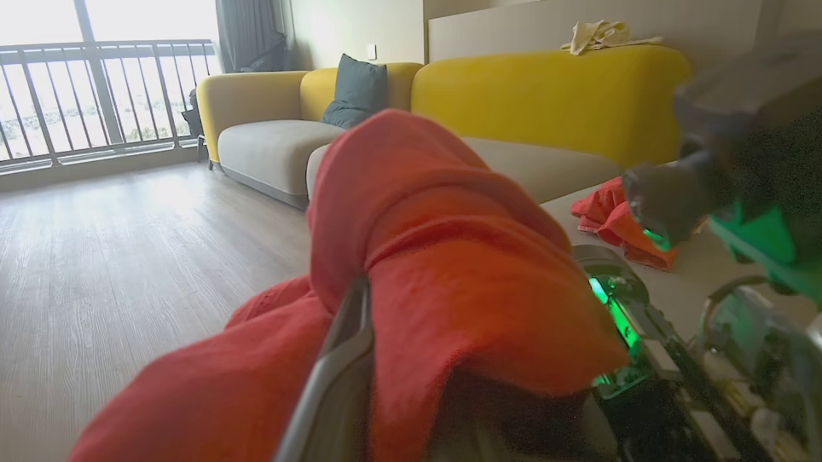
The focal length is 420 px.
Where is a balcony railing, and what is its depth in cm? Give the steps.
Pixel: (44, 101)
Endpoints: (63, 43), (69, 156)
Span in the image = sqrt((69 - 63)**2 + (156 - 43)**2) = 113 px
Physical span ~ 74.6 cm
Depth = focal length * physical span / span in the image = 420 * 74.6 / 113 = 277.3 cm
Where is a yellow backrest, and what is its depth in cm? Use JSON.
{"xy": [556, 100], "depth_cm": 134.8}
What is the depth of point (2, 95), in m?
2.50
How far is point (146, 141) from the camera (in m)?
3.04
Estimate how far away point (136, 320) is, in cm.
113.6
